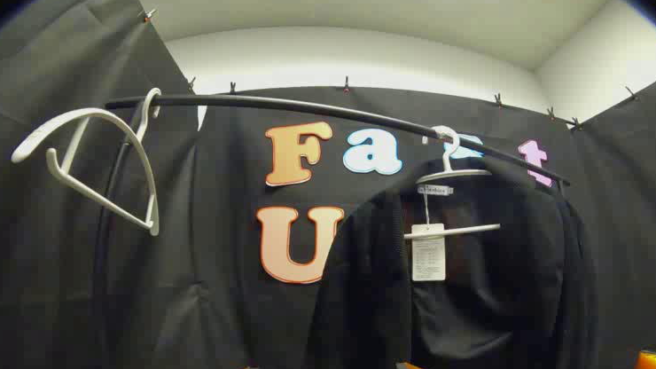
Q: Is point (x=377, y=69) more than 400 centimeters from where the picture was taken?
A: No.
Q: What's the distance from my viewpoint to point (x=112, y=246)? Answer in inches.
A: 23.0 inches.
